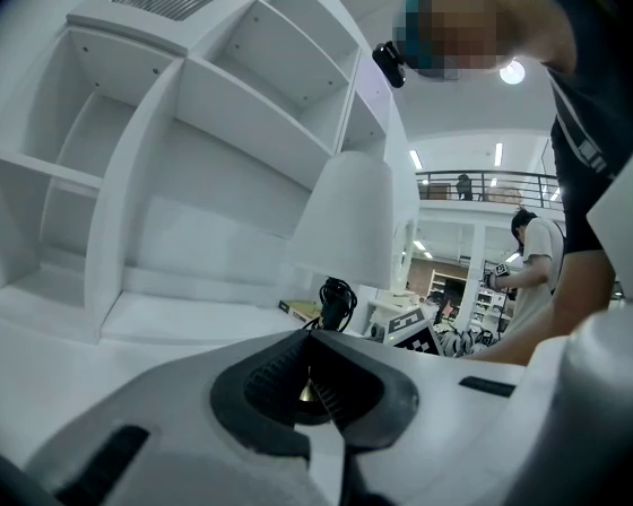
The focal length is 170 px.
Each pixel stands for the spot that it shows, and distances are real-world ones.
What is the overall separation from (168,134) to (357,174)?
0.500 m

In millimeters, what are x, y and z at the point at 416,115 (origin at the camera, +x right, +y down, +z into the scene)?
(2873, -3825, 3642)

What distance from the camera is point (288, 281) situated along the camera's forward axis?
692 millimetres

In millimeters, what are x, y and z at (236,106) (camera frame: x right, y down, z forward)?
(-164, -308, 267)

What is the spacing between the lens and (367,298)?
4.169ft

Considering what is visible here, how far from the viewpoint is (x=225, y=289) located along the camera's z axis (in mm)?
490

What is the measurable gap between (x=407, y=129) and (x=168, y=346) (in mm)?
6221

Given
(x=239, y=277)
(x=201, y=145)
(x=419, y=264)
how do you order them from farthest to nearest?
1. (x=419, y=264)
2. (x=239, y=277)
3. (x=201, y=145)

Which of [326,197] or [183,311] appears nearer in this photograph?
[326,197]

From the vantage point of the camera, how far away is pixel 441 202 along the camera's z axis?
329.9 cm

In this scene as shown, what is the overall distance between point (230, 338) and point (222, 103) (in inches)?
20.28

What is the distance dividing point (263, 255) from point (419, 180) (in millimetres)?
4716

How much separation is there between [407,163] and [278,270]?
66.19 inches

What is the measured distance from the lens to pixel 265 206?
563 mm

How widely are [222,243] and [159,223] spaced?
187 millimetres

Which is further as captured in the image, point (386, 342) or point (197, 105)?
point (197, 105)

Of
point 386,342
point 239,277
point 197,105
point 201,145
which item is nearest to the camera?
point 386,342

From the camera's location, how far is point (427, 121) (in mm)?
3607

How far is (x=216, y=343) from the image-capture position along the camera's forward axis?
299mm

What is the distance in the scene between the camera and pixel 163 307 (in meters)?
0.320

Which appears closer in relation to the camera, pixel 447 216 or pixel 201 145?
pixel 201 145

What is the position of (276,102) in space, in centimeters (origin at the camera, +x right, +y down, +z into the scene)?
(-14.0, -55.0, 48.6)

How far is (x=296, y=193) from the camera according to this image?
647 millimetres
